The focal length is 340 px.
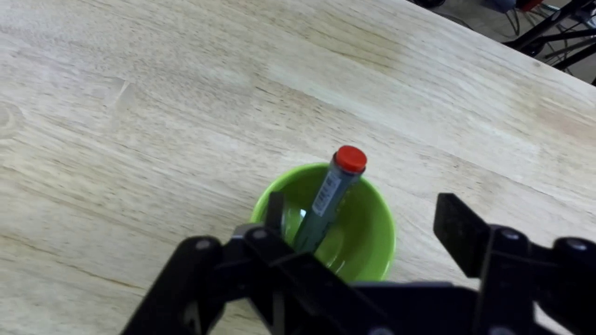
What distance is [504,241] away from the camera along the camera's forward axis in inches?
4.52

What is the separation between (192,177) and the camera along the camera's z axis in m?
0.279

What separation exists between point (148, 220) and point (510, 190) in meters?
0.328

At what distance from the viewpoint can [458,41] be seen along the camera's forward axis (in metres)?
0.351

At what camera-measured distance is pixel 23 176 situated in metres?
0.257

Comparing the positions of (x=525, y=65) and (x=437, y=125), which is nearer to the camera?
(x=437, y=125)

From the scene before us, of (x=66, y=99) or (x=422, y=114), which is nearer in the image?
(x=66, y=99)

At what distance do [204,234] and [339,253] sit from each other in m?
0.109

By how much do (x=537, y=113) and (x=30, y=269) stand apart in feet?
1.543

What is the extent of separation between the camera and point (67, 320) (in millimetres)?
246

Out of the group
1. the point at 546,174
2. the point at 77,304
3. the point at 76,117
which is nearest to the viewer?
the point at 77,304

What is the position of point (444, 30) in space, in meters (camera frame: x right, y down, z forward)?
(0.148, -0.143, 0.350)

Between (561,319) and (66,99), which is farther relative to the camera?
(66,99)

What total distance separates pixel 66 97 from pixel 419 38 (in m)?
0.322

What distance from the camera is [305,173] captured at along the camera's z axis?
204 mm

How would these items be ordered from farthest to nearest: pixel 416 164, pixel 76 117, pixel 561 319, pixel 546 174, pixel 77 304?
pixel 546 174 > pixel 416 164 > pixel 76 117 > pixel 77 304 > pixel 561 319

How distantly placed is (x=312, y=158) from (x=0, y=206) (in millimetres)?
238

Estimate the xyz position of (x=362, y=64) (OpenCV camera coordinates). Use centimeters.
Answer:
(6.0, -10.0, 32.6)

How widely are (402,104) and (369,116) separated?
0.037 meters

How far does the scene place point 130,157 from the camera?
0.273m

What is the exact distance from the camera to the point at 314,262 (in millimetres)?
96

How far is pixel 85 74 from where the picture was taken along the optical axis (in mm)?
278

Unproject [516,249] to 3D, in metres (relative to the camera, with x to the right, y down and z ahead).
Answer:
(0.070, 0.026, 0.111)
